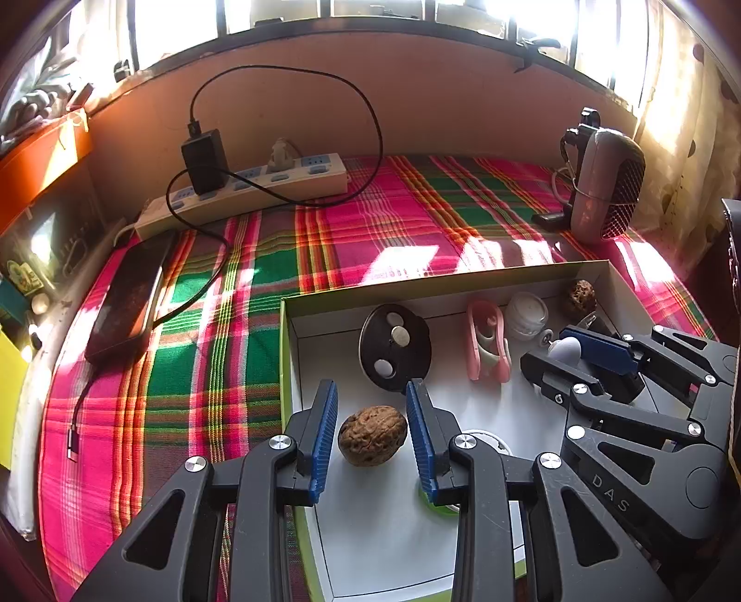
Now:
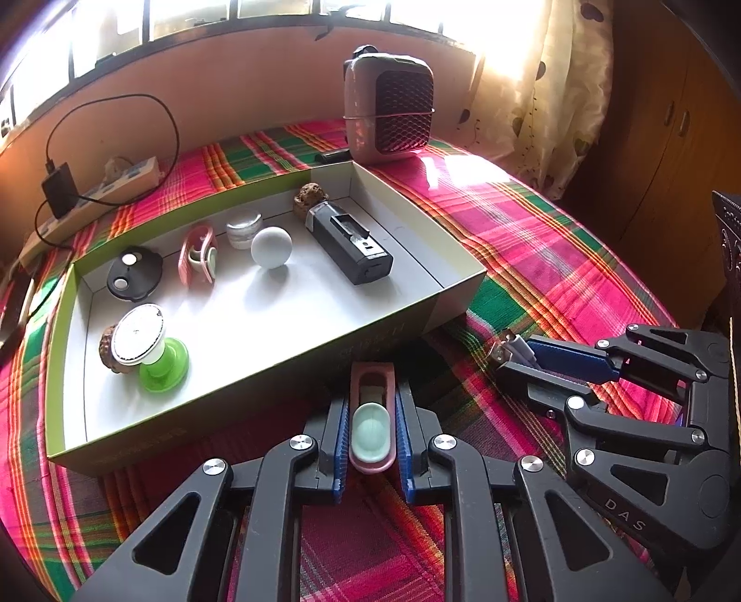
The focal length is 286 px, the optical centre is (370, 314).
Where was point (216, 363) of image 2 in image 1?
hidden
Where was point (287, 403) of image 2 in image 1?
hidden
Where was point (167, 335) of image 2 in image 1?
hidden
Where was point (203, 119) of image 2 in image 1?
[390, 125]
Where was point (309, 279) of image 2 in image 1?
hidden
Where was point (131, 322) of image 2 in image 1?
hidden
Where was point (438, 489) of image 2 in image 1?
on the gripper
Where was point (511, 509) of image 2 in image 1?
on the gripper
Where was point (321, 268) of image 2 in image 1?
hidden
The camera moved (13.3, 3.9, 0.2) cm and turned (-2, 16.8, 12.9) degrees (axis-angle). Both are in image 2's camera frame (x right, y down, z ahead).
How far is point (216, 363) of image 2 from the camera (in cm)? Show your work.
Same point in image 1: hidden, so can't triangulate
Depth by eye ~ 12.8 cm
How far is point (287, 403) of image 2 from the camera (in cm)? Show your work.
Same point in image 1: hidden, so can't triangulate
Depth by eye ~ 12.1 cm
